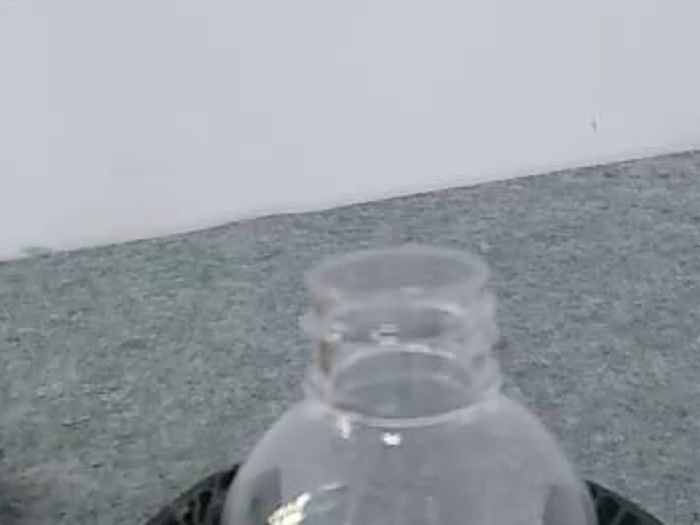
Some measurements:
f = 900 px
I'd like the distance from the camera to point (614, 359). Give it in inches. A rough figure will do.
Approximately 16 inches.
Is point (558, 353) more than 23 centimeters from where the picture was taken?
yes
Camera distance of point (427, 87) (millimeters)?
Close to 521 millimeters.
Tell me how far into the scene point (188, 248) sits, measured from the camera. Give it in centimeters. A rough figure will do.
I'd say 51 centimeters.
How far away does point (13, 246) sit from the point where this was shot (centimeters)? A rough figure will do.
Roughly 51 centimeters.
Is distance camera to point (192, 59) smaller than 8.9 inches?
no
